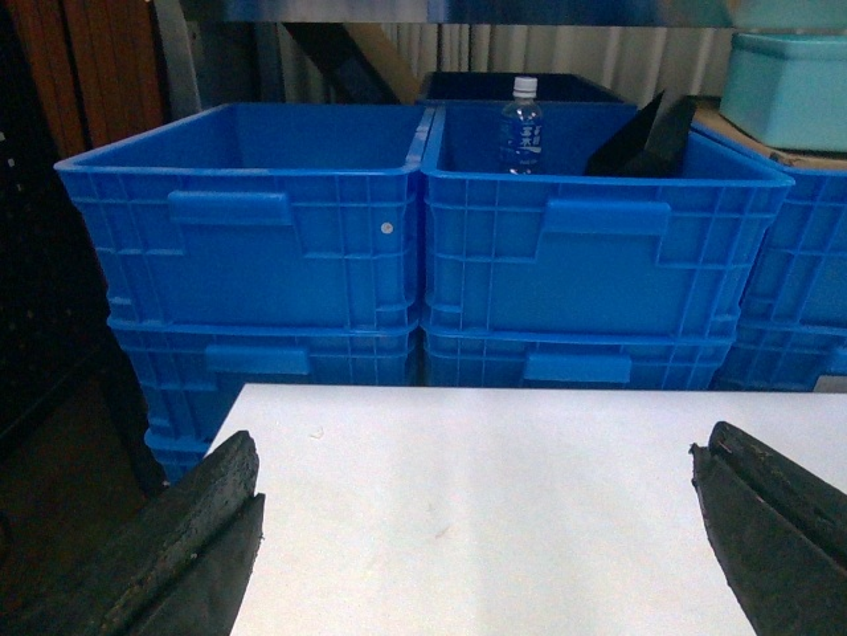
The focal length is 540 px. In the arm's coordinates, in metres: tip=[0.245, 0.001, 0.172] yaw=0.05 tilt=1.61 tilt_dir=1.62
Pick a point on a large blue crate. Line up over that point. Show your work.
Large blue crate: at (463, 358)
Going straight down, the gripper lands: below the picture
Offset right in the picture ≈ 0.020 m
Offset up in the picture ≈ 0.382 m
Picture right, in the arm's axes = (cos(yaw), sin(yaw)) = (cos(0.05), sin(0.05)) = (0.999, 0.050)
Picture up, in the arm's axes = (-sin(yaw), cos(yaw)) = (-0.050, 0.999)
Move = offset right × picture right + offset up × picture up = 0.020 × (0.999, 0.050) + 0.382 × (-0.050, 0.999) = (0.001, 0.383) m
Target = tip + move = (0.245, 0.001) + (0.001, 0.383) = (0.246, 0.384) m
Length of the move = √(0.001² + 0.383²) = 0.383 m
Lined up already (within 0.02 m)? 0.383 ≥ 0.02, so no
